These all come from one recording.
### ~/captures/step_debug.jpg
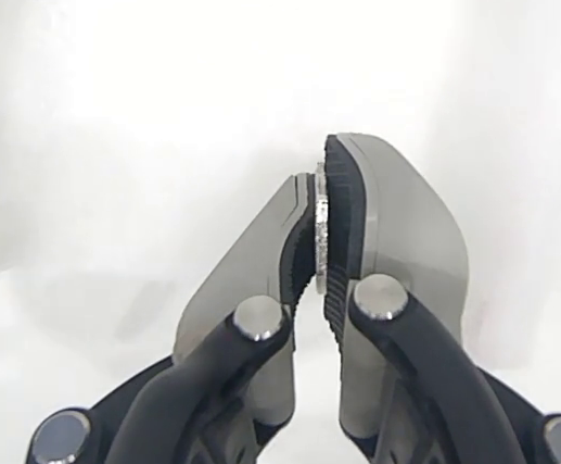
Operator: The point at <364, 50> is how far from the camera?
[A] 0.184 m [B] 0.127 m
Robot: [A]
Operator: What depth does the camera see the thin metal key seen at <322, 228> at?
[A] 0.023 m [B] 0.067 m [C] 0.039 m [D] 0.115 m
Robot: [D]
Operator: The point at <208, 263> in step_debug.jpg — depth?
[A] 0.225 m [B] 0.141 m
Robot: [A]
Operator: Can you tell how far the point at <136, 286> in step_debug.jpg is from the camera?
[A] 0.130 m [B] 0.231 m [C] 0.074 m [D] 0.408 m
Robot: [B]
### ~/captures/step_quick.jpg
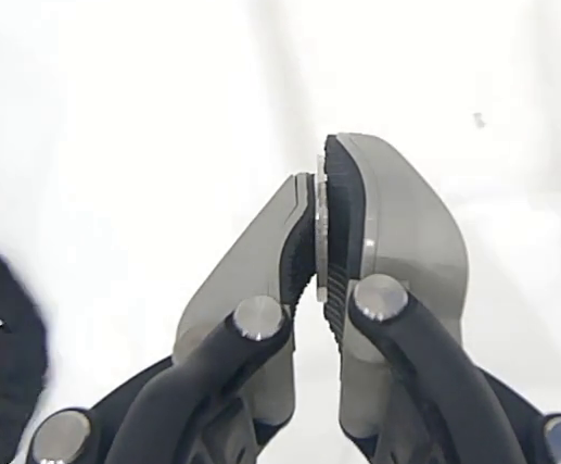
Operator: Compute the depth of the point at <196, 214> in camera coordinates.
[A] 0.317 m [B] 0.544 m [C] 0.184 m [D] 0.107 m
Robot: [A]
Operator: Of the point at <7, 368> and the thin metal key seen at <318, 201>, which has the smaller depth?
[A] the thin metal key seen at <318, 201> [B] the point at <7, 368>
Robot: [A]
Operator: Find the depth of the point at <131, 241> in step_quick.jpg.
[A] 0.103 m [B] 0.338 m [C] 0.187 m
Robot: [B]
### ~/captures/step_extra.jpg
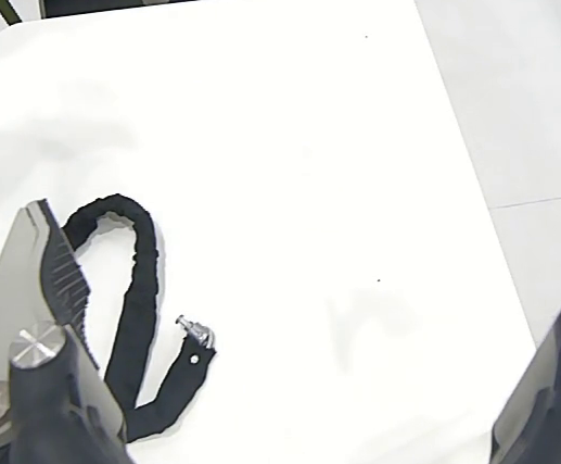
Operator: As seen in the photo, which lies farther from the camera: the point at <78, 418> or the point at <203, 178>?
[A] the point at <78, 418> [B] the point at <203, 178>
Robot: [B]
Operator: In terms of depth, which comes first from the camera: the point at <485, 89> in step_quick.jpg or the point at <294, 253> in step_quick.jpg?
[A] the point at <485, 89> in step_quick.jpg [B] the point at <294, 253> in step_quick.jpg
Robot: [B]
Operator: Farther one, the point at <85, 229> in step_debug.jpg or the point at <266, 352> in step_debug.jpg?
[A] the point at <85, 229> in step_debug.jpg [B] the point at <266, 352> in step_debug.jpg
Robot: [A]
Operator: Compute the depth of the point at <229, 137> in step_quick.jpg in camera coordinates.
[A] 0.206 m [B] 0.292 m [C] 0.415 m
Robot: [B]
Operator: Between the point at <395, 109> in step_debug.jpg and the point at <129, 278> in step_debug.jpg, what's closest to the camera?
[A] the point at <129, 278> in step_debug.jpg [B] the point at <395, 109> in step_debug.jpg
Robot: [B]
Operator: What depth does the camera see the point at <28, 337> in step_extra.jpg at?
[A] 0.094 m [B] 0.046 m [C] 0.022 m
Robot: [A]
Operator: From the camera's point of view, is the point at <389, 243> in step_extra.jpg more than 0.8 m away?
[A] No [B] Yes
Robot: [A]
